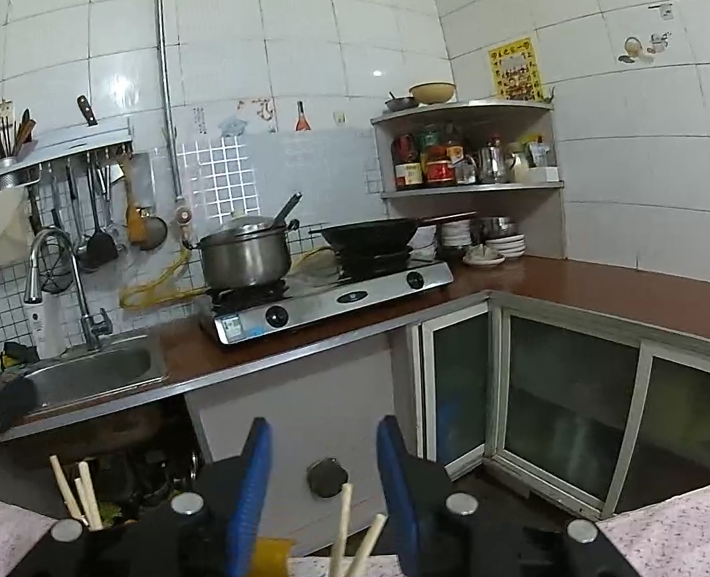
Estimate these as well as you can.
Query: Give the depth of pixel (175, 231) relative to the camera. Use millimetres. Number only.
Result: 1261
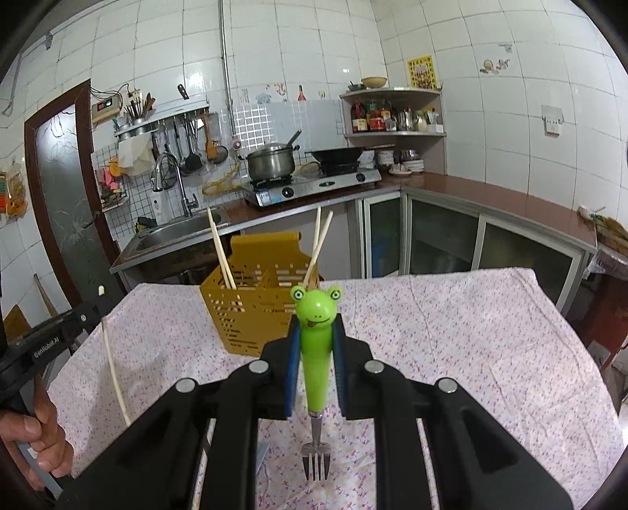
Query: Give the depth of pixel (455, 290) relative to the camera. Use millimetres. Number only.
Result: 416
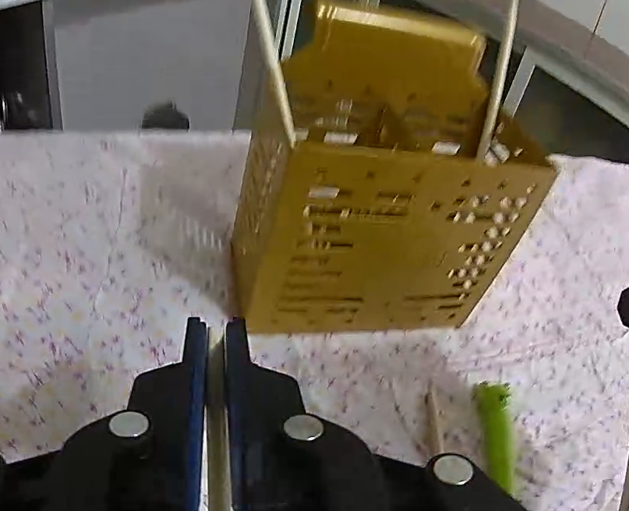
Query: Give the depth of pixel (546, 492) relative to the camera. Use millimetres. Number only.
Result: 244
